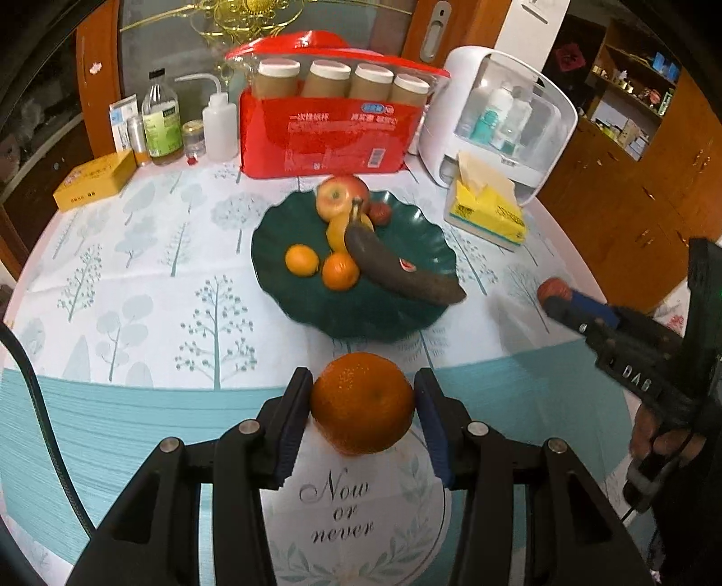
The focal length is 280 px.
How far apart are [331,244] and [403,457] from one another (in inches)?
8.97

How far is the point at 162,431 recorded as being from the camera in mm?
182

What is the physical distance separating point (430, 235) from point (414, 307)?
0.392 ft

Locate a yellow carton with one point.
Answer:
[95,180]

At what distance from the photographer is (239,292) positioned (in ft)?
0.905

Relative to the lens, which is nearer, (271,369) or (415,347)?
(271,369)

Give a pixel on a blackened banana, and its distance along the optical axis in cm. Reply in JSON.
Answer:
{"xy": [402, 271], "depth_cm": 26.4}

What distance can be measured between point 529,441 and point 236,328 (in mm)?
337

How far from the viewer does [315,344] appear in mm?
262

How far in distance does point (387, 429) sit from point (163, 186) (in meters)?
0.491

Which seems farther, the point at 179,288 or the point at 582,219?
the point at 582,219

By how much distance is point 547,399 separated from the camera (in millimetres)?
274

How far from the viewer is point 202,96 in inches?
13.76

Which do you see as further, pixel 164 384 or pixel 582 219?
pixel 582 219

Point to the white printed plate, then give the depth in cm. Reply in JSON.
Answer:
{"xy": [397, 519], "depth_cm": 18.5}

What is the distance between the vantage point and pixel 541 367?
0.299 meters

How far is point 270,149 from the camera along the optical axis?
341 millimetres

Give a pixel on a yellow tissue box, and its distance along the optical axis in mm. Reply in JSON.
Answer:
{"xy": [488, 212], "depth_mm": 375}

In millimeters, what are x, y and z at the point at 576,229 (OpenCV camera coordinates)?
(1555, -546, 1488)

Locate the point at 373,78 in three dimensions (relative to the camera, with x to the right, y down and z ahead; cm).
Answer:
(2.0, -31.4, 28.8)

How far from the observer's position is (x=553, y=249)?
1.509ft

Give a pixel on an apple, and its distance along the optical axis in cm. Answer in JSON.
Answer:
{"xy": [341, 196], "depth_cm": 31.3}
